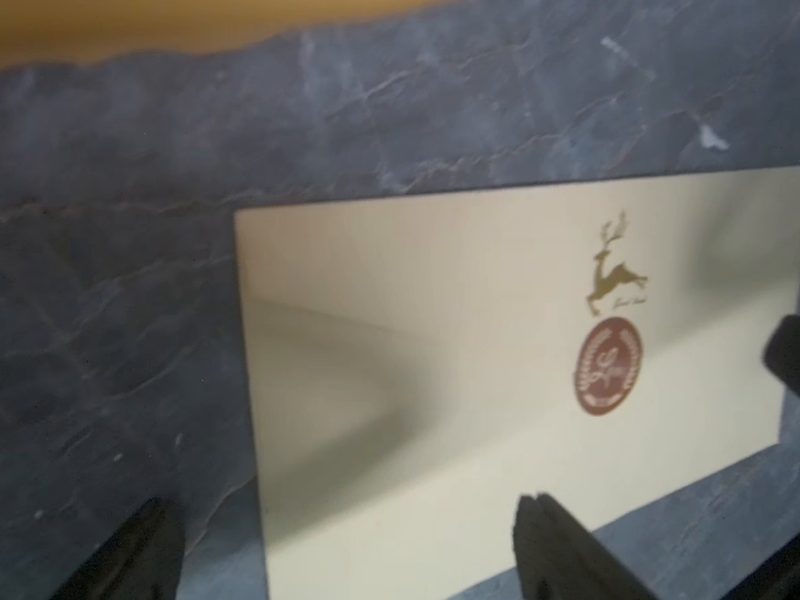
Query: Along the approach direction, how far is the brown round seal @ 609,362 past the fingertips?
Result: 5.3 centimeters.
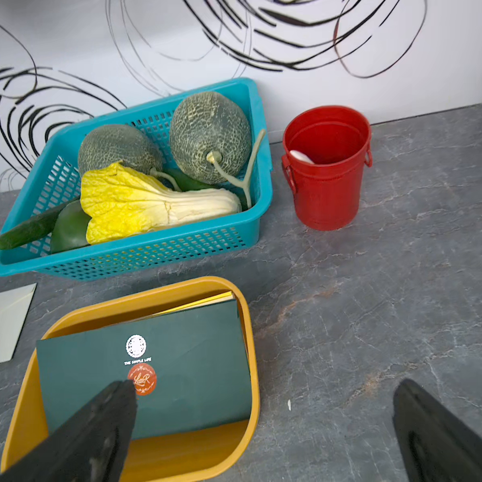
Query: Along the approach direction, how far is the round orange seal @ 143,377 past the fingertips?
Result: 12.4 centimeters.
